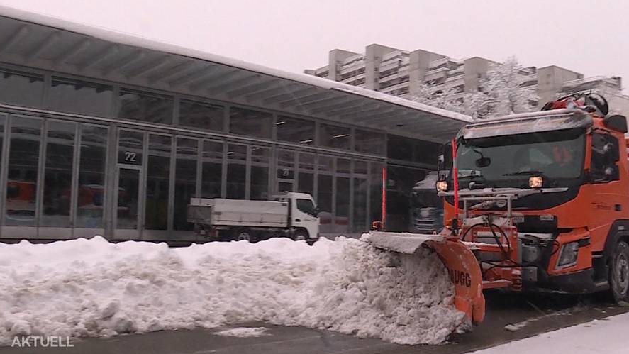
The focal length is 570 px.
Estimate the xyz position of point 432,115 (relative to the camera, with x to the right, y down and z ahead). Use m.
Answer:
(5.39, -2.83, 26.22)

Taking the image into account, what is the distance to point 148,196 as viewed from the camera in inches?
813

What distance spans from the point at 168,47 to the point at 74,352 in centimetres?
1388

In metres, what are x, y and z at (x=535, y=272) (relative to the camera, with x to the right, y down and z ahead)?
(3.07, 1.32, 7.95)

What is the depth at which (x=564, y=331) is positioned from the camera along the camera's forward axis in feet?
22.9

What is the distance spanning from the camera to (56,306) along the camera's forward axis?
7.00 metres

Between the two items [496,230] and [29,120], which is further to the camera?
[29,120]

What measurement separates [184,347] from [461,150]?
5.56 meters

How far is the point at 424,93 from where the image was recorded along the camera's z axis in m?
40.2

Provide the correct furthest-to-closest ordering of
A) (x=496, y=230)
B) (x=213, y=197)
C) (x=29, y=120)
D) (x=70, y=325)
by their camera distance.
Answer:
(x=213, y=197) > (x=29, y=120) > (x=496, y=230) > (x=70, y=325)

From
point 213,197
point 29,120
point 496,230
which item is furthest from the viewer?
point 213,197

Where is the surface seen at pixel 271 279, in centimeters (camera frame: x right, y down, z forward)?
(-66, 159, 901)

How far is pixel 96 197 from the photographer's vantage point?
1949 centimetres

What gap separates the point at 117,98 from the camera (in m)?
20.0

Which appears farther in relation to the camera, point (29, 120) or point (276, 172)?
point (276, 172)

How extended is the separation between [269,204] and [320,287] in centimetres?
1345

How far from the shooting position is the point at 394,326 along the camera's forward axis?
6737mm

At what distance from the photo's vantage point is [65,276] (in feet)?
25.0

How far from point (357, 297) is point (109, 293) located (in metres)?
3.18

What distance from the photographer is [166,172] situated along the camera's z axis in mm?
21149

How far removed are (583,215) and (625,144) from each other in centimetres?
213

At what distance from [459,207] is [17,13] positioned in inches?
515

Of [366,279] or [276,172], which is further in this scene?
[276,172]
